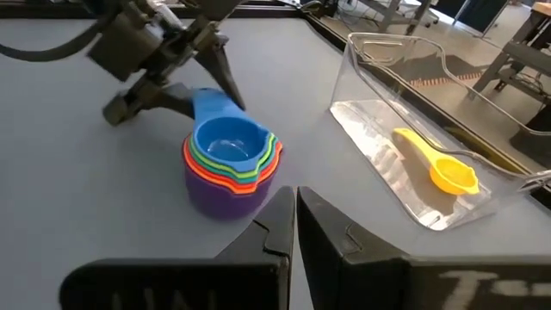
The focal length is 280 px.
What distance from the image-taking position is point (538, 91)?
213.9cm

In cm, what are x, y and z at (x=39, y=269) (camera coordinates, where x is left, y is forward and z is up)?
(16.2, 19.4, -7.9)

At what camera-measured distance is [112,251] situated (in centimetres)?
21.2

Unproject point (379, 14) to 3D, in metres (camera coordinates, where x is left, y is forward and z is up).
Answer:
(-0.916, 2.452, 1.230)

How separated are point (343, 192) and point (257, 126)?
124 mm

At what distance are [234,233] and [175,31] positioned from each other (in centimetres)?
18.4

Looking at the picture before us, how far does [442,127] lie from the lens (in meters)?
0.44

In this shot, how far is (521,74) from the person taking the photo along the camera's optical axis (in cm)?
221.5

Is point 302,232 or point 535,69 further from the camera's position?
point 535,69

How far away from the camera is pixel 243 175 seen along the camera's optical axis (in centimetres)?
20.7

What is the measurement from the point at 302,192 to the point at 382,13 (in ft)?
9.05

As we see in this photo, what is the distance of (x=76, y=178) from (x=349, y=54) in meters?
0.32

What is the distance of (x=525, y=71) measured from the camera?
2.20 metres

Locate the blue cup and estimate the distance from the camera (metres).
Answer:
[229,143], 0.247 metres

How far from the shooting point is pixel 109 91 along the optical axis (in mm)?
343

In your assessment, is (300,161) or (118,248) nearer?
(118,248)

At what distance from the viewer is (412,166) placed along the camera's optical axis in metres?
0.35

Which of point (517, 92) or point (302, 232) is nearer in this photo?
point (302, 232)
